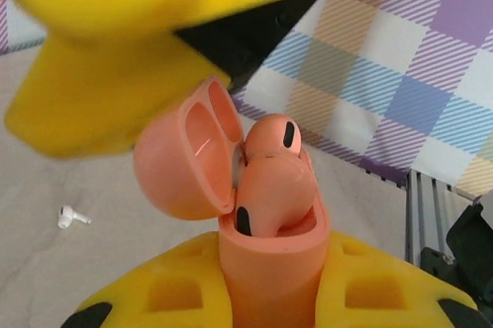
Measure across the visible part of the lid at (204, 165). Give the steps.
Physical size ≈ 2.1 cm
Edge pixels: (164, 115), (234, 203)
Size in the image = √((234 − 164)² + (203 − 115)²) = 112 px
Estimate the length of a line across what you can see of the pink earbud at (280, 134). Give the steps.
Physical size ≈ 1.1 cm
Edge pixels: (246, 138), (300, 133)
Size in the image = √((300 − 246)² + (138 − 133)²) = 54 px
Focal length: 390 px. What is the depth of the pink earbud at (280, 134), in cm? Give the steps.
Depth = focal length × physical size ÷ size in the image = 390 × 1.1 ÷ 54 = 7.9 cm
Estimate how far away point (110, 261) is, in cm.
38.7
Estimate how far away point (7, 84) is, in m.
0.58
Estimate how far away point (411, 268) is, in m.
0.07
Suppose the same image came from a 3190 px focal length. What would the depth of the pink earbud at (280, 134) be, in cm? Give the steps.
Depth = focal length × physical size ÷ size in the image = 3190 × 1.1 ÷ 54 = 65.0 cm
